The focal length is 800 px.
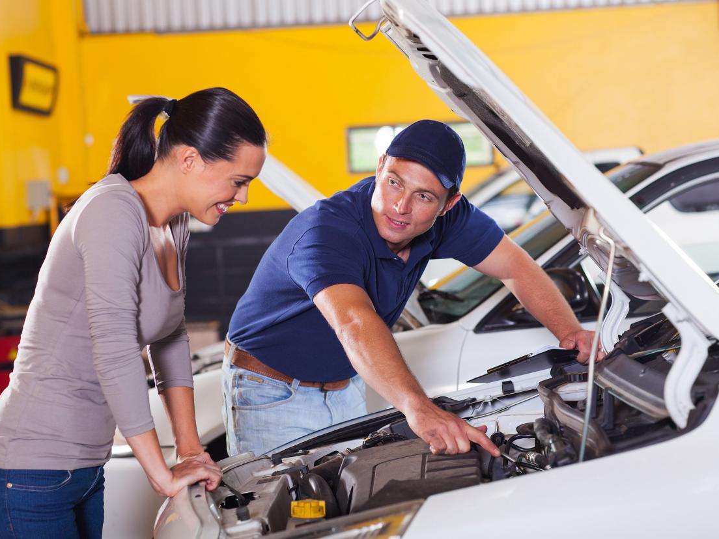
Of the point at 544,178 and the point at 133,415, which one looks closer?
the point at 133,415

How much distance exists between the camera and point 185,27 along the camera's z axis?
1102 cm

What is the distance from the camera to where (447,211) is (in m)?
2.52

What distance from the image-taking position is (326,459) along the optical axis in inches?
82.2

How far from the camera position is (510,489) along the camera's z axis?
1466mm

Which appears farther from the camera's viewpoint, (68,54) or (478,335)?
(68,54)

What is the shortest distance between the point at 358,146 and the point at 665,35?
14.2 ft

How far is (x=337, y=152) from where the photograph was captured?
11.1 meters

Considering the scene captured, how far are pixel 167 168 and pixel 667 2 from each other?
10.5 meters

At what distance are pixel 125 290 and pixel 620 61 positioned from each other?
10401mm

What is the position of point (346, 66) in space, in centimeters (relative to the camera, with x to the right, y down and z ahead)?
(-18, -277, 1097)

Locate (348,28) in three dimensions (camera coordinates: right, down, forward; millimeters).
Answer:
(-155, -3261, 10850)

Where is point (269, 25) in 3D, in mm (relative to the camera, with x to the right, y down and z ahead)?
(-1241, -3353, 11020)

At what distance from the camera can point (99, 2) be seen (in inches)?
432

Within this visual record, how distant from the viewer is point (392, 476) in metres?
1.71

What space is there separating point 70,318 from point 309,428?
1.11 meters

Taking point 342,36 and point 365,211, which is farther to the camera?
point 342,36

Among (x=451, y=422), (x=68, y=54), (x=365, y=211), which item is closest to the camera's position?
(x=451, y=422)

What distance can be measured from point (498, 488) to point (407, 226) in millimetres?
983

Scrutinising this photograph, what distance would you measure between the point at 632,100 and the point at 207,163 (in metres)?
10.1

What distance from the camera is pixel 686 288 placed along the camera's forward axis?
4.85ft

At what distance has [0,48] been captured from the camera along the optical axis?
896 centimetres

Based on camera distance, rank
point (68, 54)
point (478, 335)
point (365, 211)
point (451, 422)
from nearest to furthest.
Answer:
point (451, 422) < point (365, 211) < point (478, 335) < point (68, 54)
